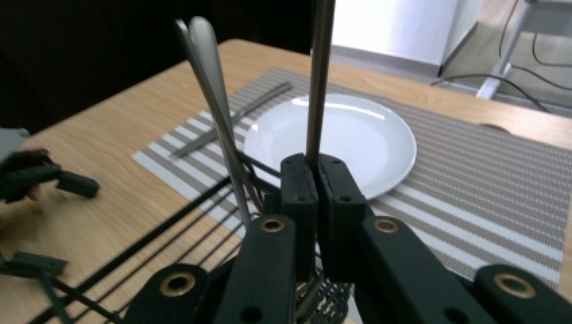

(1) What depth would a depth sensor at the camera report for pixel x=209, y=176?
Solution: 35.0 cm
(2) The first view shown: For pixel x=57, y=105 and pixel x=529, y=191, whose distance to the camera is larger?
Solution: Pixel x=57, y=105
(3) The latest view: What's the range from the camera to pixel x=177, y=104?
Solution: 48.2 cm
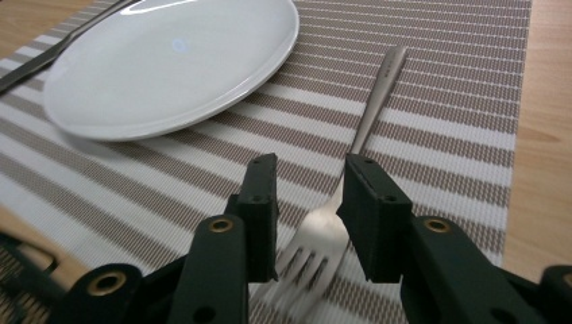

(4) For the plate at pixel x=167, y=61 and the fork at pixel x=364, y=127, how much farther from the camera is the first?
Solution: 7.4 cm
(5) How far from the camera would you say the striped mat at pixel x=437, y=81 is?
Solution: 17.9 cm
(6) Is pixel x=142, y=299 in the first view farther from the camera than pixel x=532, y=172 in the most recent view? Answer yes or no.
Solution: No
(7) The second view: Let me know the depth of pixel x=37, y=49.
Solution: 30.5 cm
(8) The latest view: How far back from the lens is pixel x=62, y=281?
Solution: 14.2 cm
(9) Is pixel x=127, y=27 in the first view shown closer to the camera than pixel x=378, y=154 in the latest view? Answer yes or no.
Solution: No
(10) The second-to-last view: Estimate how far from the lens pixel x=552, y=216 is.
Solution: 26.8 cm
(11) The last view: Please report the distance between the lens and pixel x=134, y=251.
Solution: 14.4 cm
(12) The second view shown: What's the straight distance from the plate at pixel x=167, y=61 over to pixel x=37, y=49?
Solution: 18.1 cm
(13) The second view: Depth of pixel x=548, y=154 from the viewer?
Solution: 13.9 cm
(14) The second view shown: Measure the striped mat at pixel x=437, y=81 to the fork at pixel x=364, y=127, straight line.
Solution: 5.9 cm
